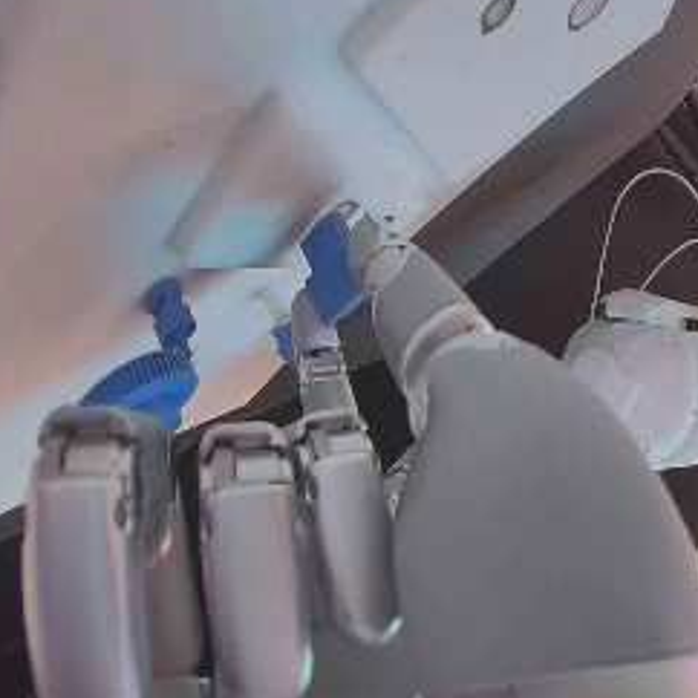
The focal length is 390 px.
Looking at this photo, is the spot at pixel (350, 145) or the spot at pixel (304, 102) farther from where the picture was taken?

the spot at pixel (350, 145)

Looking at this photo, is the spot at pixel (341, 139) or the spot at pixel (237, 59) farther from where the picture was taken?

the spot at pixel (341, 139)

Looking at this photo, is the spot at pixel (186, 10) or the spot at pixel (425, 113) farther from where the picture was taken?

the spot at pixel (425, 113)

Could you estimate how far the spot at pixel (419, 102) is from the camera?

11.4 cm

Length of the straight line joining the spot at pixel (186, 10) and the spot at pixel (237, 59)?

1.8 cm

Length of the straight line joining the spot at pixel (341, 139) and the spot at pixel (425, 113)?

3.0 cm

